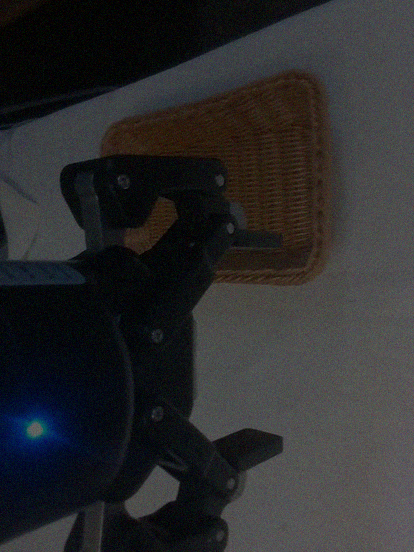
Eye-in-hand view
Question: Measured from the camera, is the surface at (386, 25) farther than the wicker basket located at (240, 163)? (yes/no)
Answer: No

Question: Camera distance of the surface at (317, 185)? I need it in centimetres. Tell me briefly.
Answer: That's 45.9 cm.

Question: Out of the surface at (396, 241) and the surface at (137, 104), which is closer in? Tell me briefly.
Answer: The surface at (396, 241) sits closer.

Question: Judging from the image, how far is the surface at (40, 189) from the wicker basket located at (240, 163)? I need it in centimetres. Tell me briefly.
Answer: My estimate is 40.1 cm.

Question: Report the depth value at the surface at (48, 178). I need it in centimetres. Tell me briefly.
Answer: Approximately 82.1 cm.

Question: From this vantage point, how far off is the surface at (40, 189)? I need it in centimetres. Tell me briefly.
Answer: About 83.6 cm.

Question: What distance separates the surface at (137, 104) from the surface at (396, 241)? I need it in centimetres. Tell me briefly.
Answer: Best guess: 38.5 cm.

